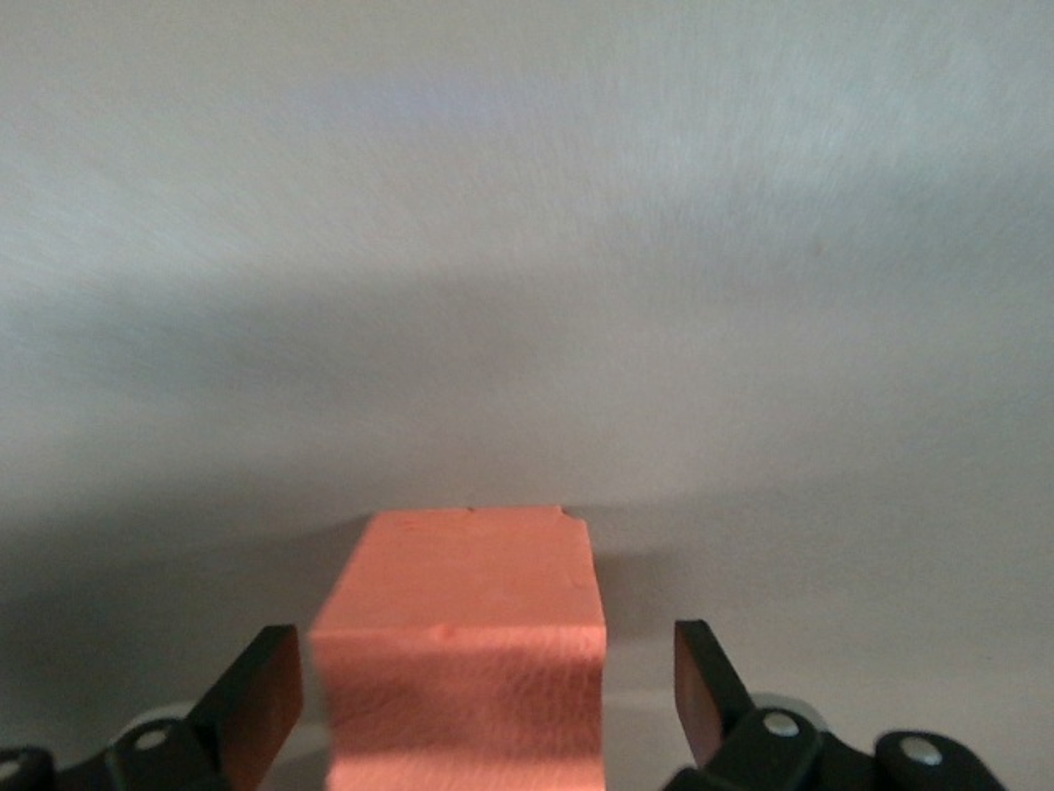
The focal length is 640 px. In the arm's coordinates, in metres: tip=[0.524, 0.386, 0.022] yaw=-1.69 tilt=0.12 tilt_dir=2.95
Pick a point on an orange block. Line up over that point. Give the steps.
Orange block: pixel (458, 630)
Going straight down, the gripper lands at: (489, 630)
Gap right in the image ~ -0.004 m
Gap up in the image ~ 0.023 m
Image right, in the arm's axes = (cos(yaw), sin(yaw)) = (cos(-1.69), sin(-1.69)) = (-0.119, -0.993)
Image up, in the arm's axes = (-sin(yaw), cos(yaw)) = (0.993, -0.119)
Move = gap right * image right + gap up * image up = -0.004 * (-0.119, -0.993) + 0.023 * (0.993, -0.119) = (0.023, 0.001) m
Goal = tip + move = (0.524, 0.386) + (0.023, 0.001) = (0.547, 0.387) m
Length of the move = sqrt(0.023**2 + 0.001**2) = 0.023 m
Lined up before moving (within 0.02 m)? 0.023 >= 0.02, so no
